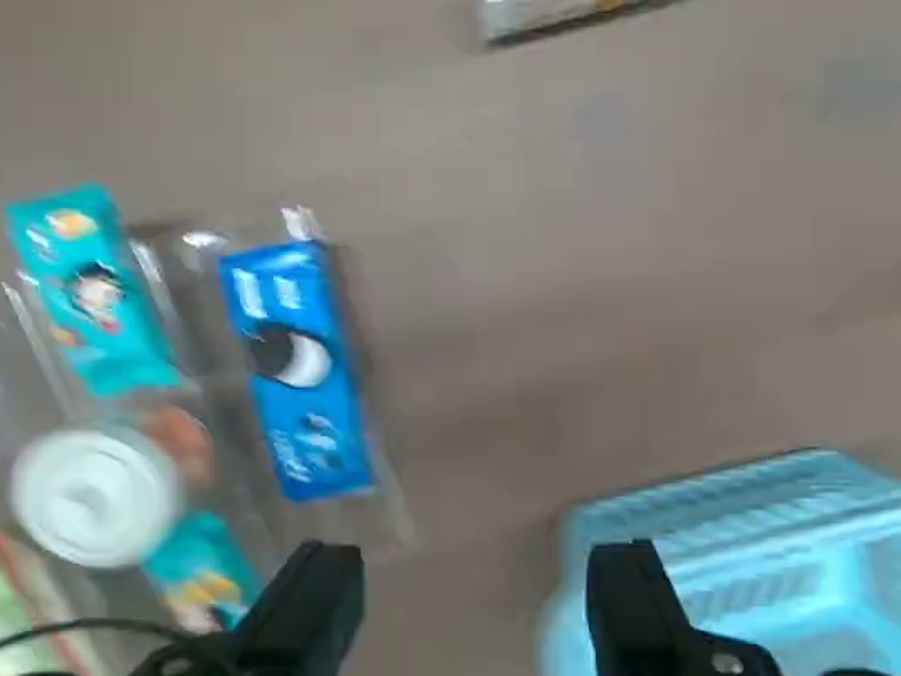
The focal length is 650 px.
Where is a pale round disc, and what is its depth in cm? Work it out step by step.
Position in the image: (93, 495)
Edges: (37, 439), (156, 548)
Apparent size = √((156 - 37)² + (548 - 439)²) = 161 px
True size ≈ 8.6 cm
Distance = focal length × true size / apparent size = 650 × 8.6 / 161 = 34.7 cm
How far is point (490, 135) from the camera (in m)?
0.499
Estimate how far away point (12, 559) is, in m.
0.415
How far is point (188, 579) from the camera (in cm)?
41.6
